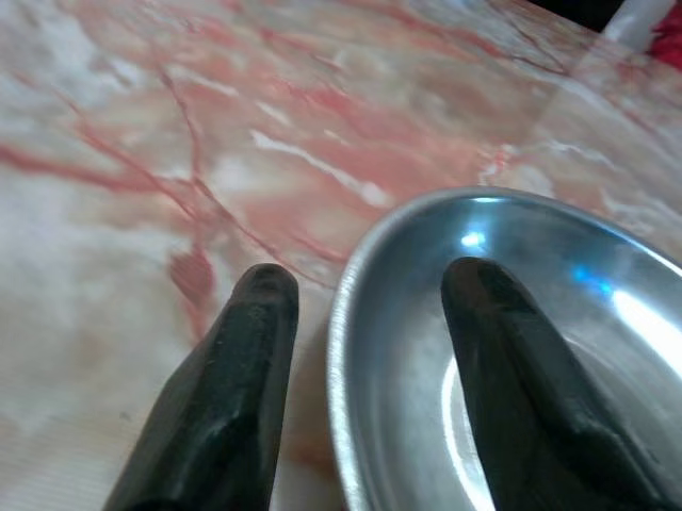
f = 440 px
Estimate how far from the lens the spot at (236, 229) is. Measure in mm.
170
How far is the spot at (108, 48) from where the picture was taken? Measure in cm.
22.5
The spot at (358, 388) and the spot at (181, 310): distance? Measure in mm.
63
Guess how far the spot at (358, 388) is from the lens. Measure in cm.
12.0
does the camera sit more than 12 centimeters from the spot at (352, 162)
yes
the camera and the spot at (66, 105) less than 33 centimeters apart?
yes
